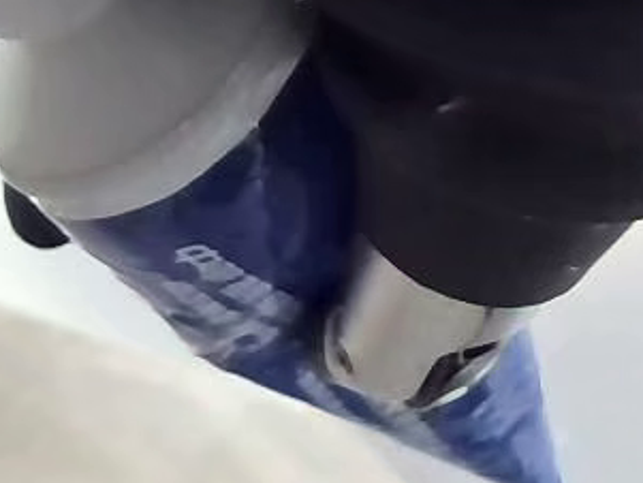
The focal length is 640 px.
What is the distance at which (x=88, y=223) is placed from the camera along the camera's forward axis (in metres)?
0.08

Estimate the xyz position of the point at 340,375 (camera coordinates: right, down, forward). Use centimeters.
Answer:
(0.3, 2.3, 11.6)

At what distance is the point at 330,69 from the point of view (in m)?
0.08

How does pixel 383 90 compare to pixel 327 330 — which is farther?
pixel 327 330

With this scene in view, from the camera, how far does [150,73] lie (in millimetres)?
72

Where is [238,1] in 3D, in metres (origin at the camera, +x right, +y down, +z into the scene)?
(-0.009, -0.027, 0.072)

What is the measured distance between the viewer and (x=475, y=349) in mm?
110

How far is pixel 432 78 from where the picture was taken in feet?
0.23

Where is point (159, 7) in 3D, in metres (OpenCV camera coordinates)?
(-0.019, -0.027, 0.072)

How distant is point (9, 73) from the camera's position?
2.99 inches

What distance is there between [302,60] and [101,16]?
0.080 feet

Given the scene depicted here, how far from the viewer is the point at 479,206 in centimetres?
8.0

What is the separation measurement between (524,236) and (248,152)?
36 millimetres

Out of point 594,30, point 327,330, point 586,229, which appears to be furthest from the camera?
point 327,330

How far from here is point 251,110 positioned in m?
0.08

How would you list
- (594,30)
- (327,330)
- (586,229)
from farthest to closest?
(327,330)
(586,229)
(594,30)

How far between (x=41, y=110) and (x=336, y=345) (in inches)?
2.45

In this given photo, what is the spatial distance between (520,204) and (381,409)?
0.222 ft

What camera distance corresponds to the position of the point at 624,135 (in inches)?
2.82

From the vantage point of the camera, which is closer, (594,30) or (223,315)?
(594,30)

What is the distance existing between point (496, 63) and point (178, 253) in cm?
4.8

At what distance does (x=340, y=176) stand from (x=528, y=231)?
2.5cm
